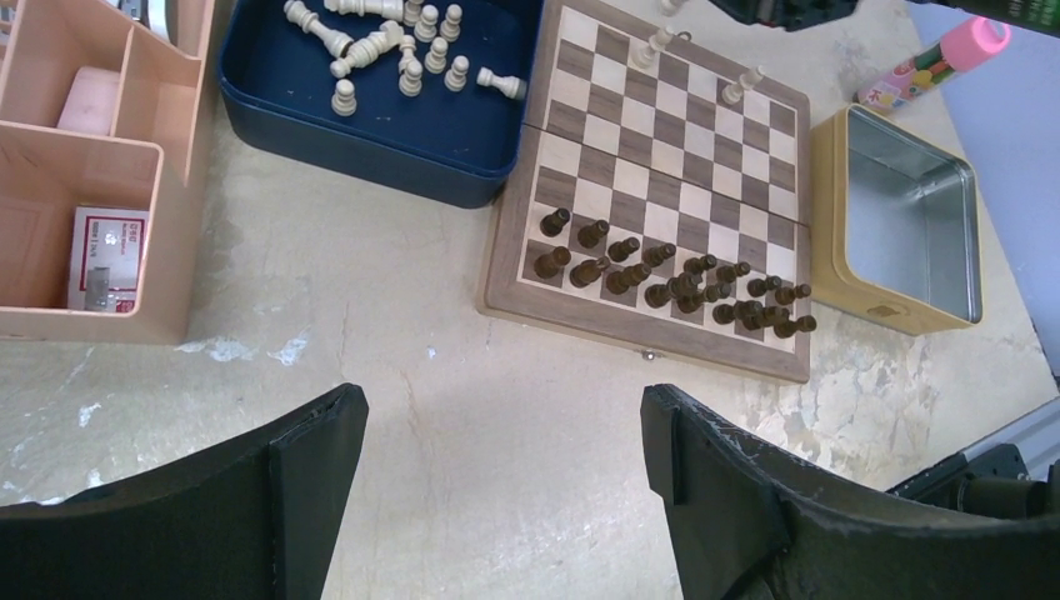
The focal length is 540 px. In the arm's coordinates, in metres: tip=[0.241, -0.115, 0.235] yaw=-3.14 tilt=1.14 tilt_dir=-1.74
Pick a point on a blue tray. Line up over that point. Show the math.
Blue tray: at (363, 144)
Going straight down, the gripper lands at: (403, 431)
Error right in the image ≈ -0.044 m
Error up in the image ≈ 0.168 m
Image right, in the arm's axes = (cos(yaw), sin(yaw)) = (cos(-3.14), sin(-3.14)) = (-1.000, -0.002)
Image up, in the arm's axes = (-sin(yaw), cos(yaw)) = (0.002, -1.000)
Move = error right × image right + error up × image up = -0.044 × (-1.000, -0.002) + 0.168 × (0.002, -1.000) = (0.044, -0.168) m
Goal = tip + move = (0.241, -0.115) + (0.044, -0.168) = (0.285, -0.283) m
Length of the move = √(0.044² + (-0.168)²) = 0.174 m
Lined up already (within 0.02 m)? 0.174 ≥ 0.02, so no
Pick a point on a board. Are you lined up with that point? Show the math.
Board: at (679, 165)
Going straight down, the gripper lands at: (403, 431)
Error right in the image ≈ 0.206 m
Error up in the image ≈ 0.219 m
Image right, in the arm's axes = (cos(yaw), sin(yaw)) = (cos(-3.14), sin(-3.14)) = (-1.000, -0.002)
Image up, in the arm's axes = (-sin(yaw), cos(yaw)) = (0.002, -1.000)
Move = error right × image right + error up × image up = 0.206 × (-1.000, -0.002) + 0.219 × (0.002, -1.000) = (-0.206, -0.219) m
Goal = tip + move = (0.241, -0.115) + (-0.206, -0.219) = (0.035, -0.334) m
Length of the move = √((-0.206)² + (-0.219)²) = 0.301 m
Lined up (within 0.02 m)? 0.301 ≥ 0.02, so no
